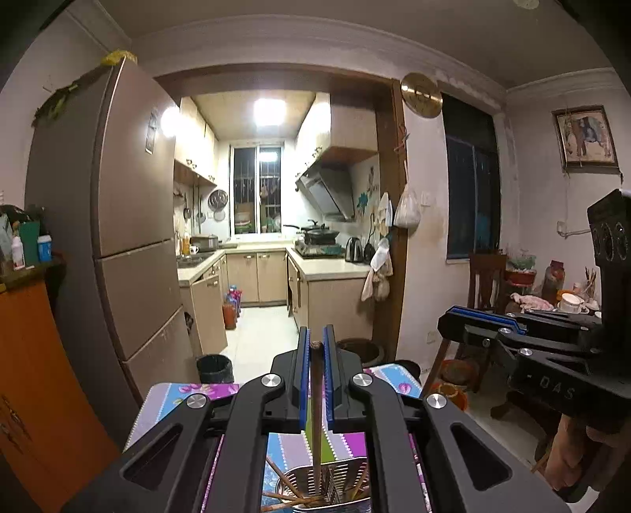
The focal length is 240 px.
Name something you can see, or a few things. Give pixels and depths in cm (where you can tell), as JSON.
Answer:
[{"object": "metal basket", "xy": [335, 479]}, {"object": "table", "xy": [173, 399], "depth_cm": 50.5}]

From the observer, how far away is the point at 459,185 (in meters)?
1.50

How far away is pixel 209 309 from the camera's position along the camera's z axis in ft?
5.74

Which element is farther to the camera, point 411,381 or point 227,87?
point 227,87

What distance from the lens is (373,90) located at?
128.6cm

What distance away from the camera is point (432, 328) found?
161.7cm

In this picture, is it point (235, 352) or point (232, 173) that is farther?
point (232, 173)

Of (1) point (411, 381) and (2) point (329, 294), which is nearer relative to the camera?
(1) point (411, 381)

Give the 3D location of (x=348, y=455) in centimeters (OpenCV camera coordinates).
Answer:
(7.0, 38.2, 38.5)

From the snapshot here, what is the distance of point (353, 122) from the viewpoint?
1467mm

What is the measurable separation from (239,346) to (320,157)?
1820 mm

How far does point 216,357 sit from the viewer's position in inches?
60.20

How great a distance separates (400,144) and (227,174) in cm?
259.0

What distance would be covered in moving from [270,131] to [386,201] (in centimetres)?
217.7

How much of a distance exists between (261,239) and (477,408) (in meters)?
3.18

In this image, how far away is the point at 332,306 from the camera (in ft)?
5.58

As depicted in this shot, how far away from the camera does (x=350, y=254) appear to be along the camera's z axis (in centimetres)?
198.7

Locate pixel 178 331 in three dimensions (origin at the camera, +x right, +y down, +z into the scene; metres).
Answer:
(-0.665, 0.306, 1.026)
